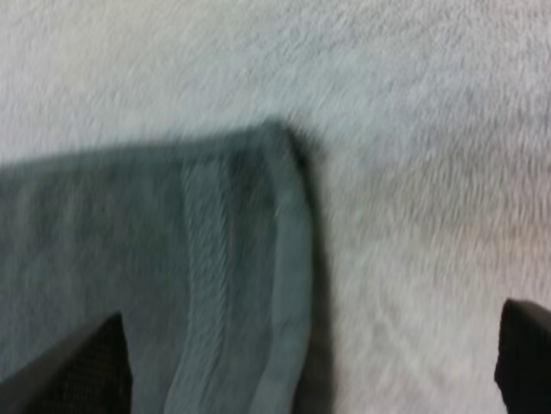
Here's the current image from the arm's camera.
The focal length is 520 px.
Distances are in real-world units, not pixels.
Distance, the point at column 262, row 359 to the point at column 520, row 354?

0.146 m

Which is nearest the camera out of the point at column 301, row 203 and the point at column 119, row 65?

The point at column 301, row 203

Range to the point at column 340, row 241?

0.226 m

Depth ordering question: the point at column 520, row 354 in front of the point at column 262, row 359 relative to the camera? (yes/no)

Yes

The point at column 425, row 393 is how far from the camera?

0.207 m

